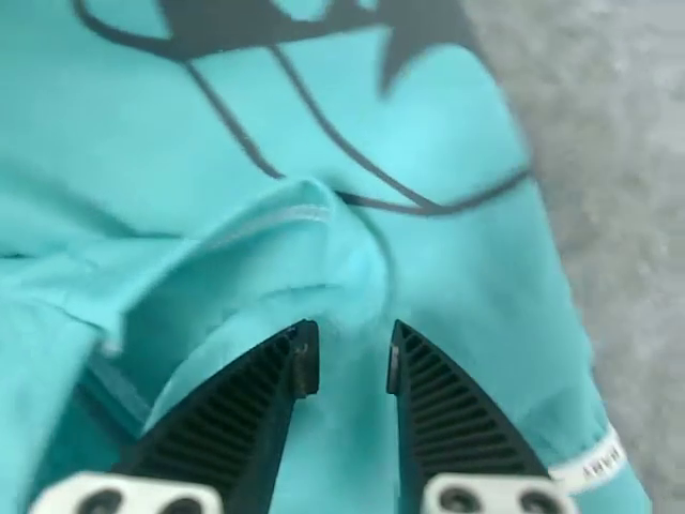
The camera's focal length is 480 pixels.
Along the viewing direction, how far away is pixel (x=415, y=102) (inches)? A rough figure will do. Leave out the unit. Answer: 5
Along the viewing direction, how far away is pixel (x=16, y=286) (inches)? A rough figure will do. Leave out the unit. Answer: 5
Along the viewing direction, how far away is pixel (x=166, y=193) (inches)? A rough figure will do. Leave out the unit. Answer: 5
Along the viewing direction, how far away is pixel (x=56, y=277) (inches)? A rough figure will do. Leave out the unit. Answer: 5
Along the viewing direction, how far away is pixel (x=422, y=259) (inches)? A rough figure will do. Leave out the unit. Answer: 5
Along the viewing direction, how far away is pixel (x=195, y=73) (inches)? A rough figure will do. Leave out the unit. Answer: 5
